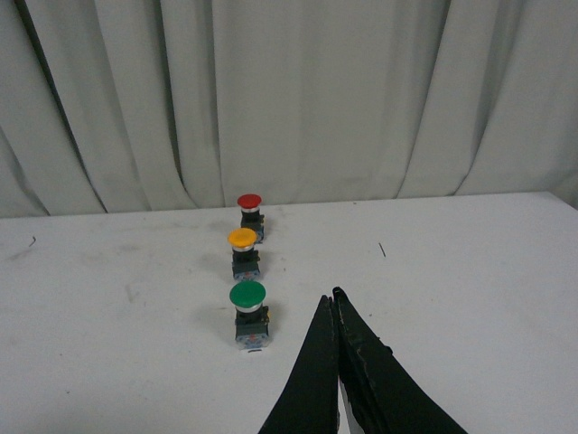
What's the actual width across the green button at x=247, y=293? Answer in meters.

about 0.036 m

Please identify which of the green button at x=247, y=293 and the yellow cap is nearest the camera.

the green button

